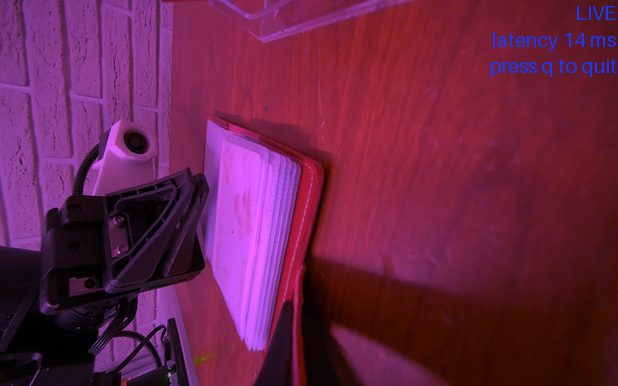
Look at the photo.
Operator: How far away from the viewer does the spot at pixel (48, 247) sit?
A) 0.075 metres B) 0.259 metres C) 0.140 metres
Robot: C) 0.140 metres
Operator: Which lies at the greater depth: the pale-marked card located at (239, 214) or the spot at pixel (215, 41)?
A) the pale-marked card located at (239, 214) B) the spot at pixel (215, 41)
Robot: B) the spot at pixel (215, 41)
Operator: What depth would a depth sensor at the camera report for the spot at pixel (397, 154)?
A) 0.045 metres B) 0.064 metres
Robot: B) 0.064 metres
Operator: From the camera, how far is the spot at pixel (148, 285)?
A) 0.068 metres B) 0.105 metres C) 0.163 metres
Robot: C) 0.163 metres
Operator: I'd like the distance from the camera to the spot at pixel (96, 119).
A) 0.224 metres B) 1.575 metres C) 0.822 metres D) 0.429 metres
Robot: D) 0.429 metres
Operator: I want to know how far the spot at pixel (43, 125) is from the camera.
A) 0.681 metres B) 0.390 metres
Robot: B) 0.390 metres
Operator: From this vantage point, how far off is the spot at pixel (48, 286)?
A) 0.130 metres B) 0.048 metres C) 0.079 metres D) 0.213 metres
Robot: A) 0.130 metres
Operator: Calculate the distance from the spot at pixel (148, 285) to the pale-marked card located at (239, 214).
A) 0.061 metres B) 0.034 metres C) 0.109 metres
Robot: C) 0.109 metres
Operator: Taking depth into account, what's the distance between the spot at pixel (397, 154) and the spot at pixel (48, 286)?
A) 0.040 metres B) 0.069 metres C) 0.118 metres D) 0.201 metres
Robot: D) 0.201 metres
